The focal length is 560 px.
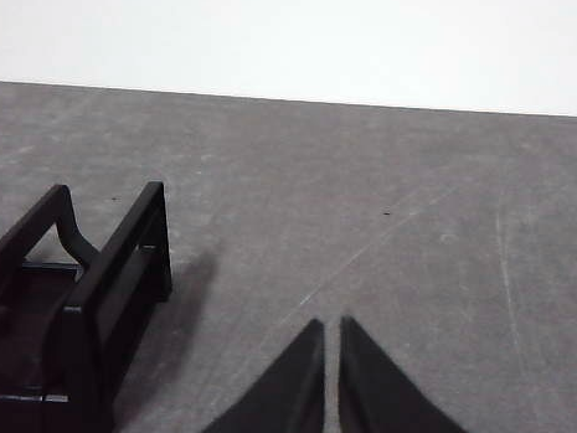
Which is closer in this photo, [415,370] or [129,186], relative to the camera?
[415,370]

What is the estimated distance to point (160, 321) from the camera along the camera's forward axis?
34.0 cm

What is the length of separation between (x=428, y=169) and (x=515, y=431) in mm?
315

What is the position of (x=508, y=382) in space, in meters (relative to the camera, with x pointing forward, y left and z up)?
(0.301, -0.120, -0.091)

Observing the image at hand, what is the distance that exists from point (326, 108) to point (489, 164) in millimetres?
225

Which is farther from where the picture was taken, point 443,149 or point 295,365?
point 443,149

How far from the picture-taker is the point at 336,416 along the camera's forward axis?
281 mm

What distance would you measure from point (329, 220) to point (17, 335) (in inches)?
9.14

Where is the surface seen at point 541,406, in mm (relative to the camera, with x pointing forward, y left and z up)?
(287, -132, -99)

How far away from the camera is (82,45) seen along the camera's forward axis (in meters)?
0.713

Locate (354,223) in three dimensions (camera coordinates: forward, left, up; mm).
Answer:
(447, -53, -6)

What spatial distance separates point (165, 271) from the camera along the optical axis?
350mm

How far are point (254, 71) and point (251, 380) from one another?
1.608ft

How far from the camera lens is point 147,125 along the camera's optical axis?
2.029 feet

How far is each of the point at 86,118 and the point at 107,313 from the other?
1.342ft

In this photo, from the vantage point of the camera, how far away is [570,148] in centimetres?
61.2

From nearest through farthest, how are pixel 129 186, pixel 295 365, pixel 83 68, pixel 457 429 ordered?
pixel 457 429 < pixel 295 365 < pixel 129 186 < pixel 83 68

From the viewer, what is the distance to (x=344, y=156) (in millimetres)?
564

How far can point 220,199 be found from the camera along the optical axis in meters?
0.476

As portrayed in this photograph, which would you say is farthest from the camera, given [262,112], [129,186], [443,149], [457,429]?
[262,112]

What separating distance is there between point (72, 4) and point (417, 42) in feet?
1.375

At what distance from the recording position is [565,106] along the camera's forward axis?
0.695 metres

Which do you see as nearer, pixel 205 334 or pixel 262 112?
pixel 205 334
